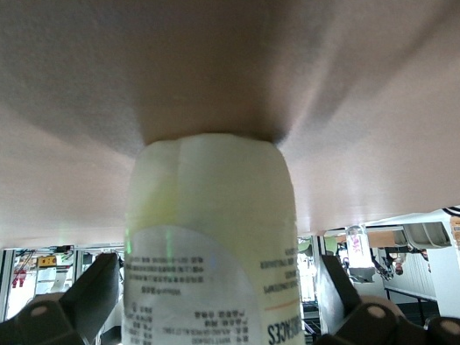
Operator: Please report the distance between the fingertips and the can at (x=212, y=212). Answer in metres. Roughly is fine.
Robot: 0.07 m.
